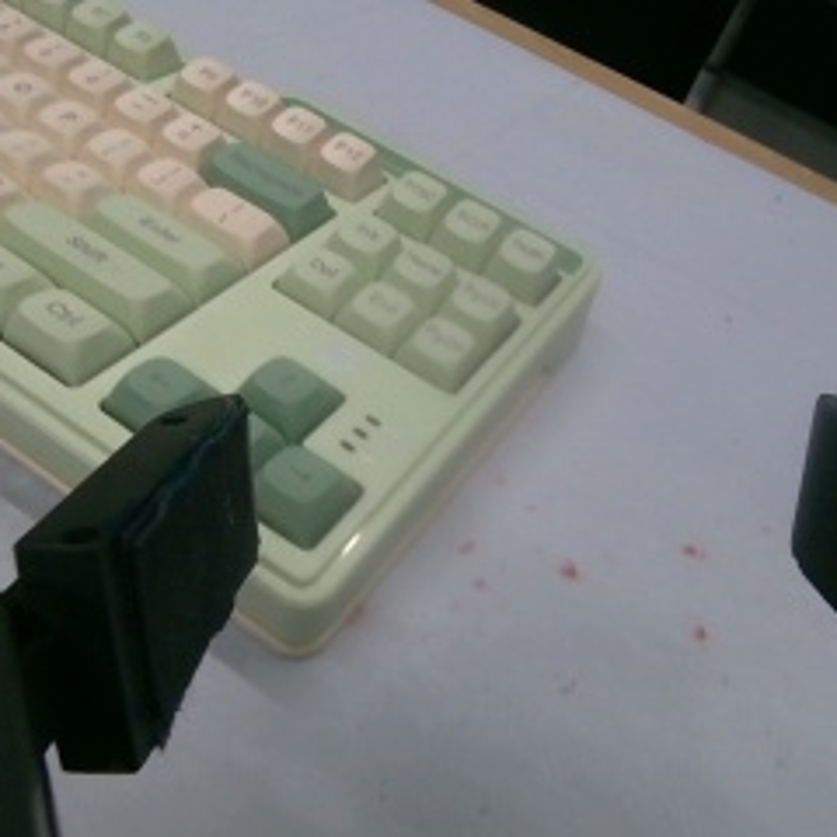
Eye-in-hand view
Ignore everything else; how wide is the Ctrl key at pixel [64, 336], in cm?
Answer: About 2.2 cm.
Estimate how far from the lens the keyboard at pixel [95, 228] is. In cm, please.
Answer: About 19.6 cm.
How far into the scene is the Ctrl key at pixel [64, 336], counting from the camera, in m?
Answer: About 0.165 m.
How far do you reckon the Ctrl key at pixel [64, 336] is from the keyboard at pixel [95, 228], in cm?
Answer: About 4.5 cm.
